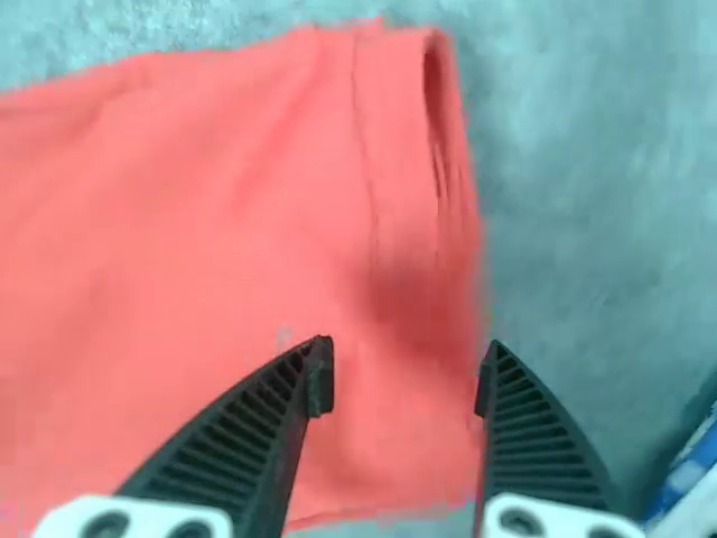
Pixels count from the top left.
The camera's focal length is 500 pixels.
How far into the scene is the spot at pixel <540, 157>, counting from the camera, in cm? The spot at pixel <540, 157> sits about 17.4cm away.
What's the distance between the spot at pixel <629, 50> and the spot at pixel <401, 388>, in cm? It's about 13.7cm.
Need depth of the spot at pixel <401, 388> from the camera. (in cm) It's about 16.4cm away.
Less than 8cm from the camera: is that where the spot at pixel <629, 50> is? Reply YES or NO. NO
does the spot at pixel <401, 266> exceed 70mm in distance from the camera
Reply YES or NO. YES
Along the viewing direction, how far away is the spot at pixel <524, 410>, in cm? Looks like 10.3cm.
